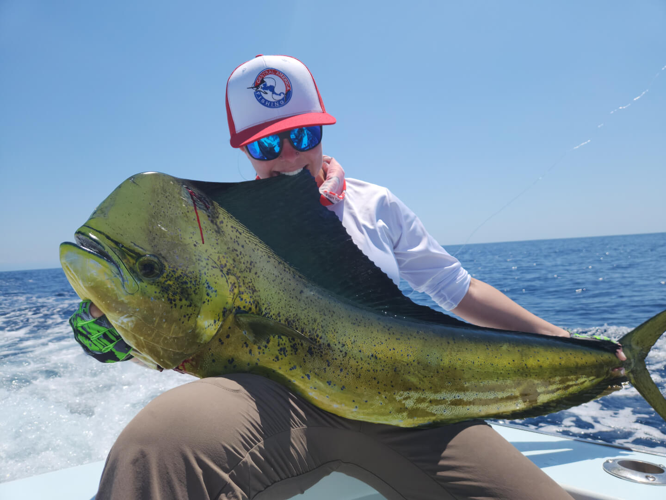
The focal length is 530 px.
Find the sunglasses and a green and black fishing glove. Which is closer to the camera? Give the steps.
Sunglasses: at (275, 142), depth ≈ 100.9 cm
Green and black fishing glove: at (98, 336), depth ≈ 75.2 cm
Comparison: 75.2 < 100.9
Closer to the camera: green and black fishing glove
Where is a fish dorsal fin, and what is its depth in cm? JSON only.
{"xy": [313, 242], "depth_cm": 89.6}
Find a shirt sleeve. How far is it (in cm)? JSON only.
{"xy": [425, 257], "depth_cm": 113.4}
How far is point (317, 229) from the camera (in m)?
0.907
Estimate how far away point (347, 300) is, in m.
0.884
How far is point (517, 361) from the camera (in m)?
0.949
